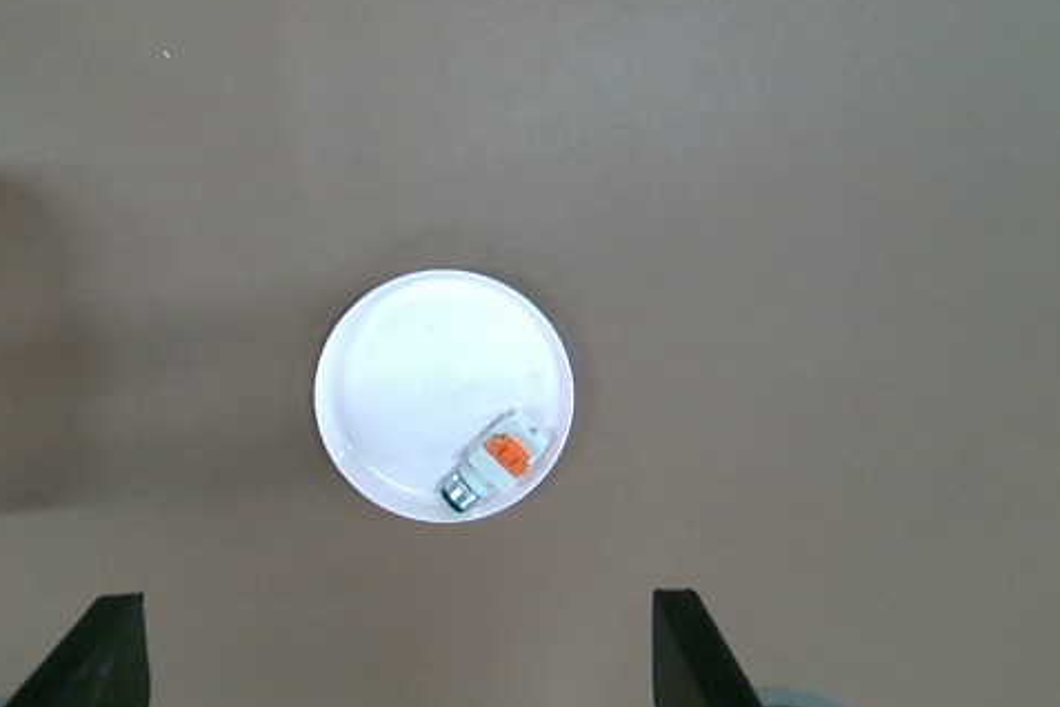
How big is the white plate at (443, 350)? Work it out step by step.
Physical size: about 18.3 cm
Edge pixels: (316, 396), (572, 396)
Size in pixels = 572 - 316 = 256 px
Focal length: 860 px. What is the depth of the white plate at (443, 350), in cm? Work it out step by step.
Distance from the camera = focal length * physical size / size in pixels = 860 * 18.3 / 256 = 61.5 cm
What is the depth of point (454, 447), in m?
0.630
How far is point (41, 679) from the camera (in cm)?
11.9
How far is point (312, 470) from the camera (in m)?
0.639
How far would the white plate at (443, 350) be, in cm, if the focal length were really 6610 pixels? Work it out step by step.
Distance from the camera = focal length * physical size / size in pixels = 6610 * 18.3 / 256 = 472.5 cm
